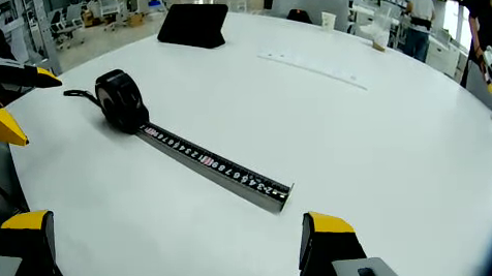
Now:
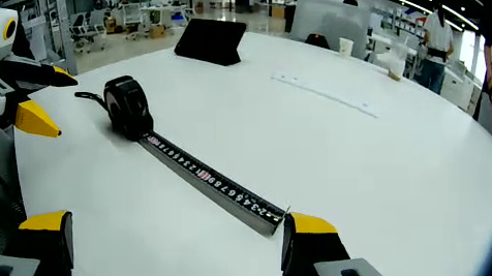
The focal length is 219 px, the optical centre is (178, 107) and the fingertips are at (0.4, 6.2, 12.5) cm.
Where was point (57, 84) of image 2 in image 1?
[41, 85]
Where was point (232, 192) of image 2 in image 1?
[236, 175]
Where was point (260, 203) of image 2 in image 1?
[266, 182]
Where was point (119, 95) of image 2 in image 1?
[112, 90]
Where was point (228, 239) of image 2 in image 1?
[238, 219]
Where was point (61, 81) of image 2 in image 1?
[44, 82]
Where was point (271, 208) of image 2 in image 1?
[276, 186]
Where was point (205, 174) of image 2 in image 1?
[207, 159]
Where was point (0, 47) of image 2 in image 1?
out of view
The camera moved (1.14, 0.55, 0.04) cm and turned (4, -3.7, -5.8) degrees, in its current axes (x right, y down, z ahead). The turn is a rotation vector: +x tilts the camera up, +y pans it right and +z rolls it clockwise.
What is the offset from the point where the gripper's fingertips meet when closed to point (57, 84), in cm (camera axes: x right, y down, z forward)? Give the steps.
In image 1: (41, 85)
Lens distortion: too large to triangulate
Estimated depth ≈ 28.7 cm
Right of the camera ≈ -17.9 cm
Down from the camera ≈ -3.4 cm
Offset = (right, down, depth) − fingertips = (-17.9, -3.4, 28.7) − (0.4, 6.2, 12.5) = (-18.3, -9.6, 16.2) cm
Would closing now pinch that exact spot? no
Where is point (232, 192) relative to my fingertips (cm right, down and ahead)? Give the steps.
In image 1: (236, 175)
Lens distortion: too large to triangulate
Estimated depth ≈ 21.1 cm
Right of the camera ≈ 5.6 cm
Down from the camera ≈ 8.9 cm
Offset = (right, down, depth) − fingertips = (5.6, 8.9, 21.1) − (0.4, 6.2, 12.5) = (5.2, 2.7, 8.6) cm
Would closing now pinch that exact spot? no
